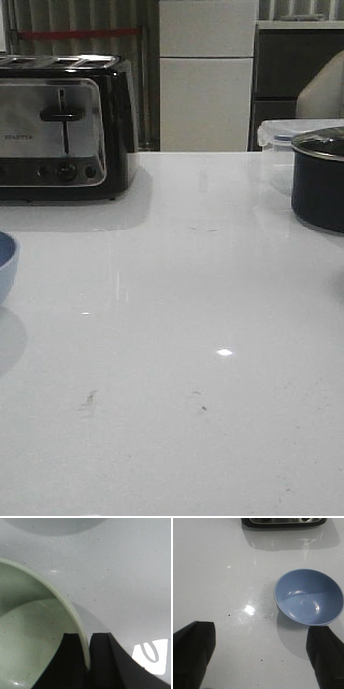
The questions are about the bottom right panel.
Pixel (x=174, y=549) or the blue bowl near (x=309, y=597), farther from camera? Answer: pixel (x=174, y=549)
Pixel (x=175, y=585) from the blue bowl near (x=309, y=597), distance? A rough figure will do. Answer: 316mm
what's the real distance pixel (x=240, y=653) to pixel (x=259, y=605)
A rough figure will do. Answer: 111mm
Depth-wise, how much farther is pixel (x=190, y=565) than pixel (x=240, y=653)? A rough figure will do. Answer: 129mm
